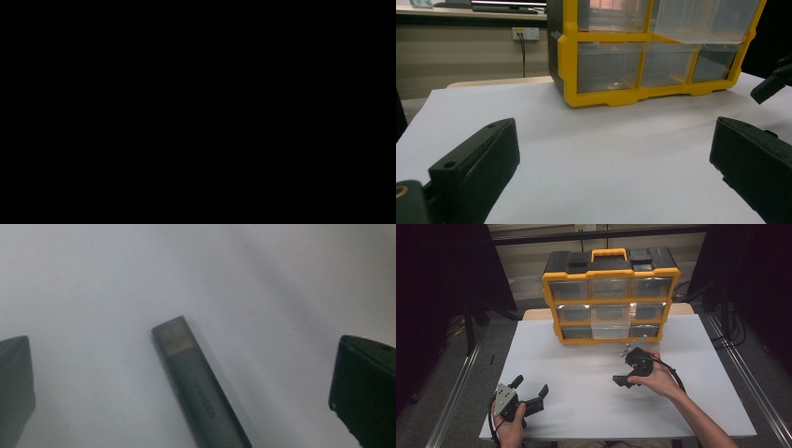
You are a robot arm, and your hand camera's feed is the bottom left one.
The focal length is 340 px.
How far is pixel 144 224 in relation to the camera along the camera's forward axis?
0.17 metres

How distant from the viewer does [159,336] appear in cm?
14.6

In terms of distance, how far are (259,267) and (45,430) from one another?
0.12 m

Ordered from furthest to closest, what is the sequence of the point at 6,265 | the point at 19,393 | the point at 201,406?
the point at 6,265 > the point at 201,406 > the point at 19,393

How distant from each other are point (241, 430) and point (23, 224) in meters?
0.15

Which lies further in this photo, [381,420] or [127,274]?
[127,274]

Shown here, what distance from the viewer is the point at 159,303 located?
0.16 metres

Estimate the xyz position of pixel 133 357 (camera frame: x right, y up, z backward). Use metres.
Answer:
(-0.029, -0.010, -0.149)

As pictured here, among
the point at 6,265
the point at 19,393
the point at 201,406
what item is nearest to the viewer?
the point at 19,393

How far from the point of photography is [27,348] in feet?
0.28

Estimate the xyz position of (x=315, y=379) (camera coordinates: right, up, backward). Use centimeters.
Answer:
(4.8, -1.8, -14.9)

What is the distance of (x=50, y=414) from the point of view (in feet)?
0.46

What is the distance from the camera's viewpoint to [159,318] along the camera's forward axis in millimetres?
154

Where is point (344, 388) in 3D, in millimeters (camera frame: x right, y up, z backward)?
(38, -14, -96)

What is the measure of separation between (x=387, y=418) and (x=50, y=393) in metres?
0.12

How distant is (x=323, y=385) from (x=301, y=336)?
22 mm

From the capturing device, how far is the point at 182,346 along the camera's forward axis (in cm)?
14.5

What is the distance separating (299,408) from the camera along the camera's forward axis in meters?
0.14

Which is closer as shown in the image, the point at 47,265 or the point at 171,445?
the point at 171,445

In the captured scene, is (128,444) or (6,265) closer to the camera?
(128,444)

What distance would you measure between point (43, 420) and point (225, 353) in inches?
3.34

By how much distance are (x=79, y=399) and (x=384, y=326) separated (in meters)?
0.14

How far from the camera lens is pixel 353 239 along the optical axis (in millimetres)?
169
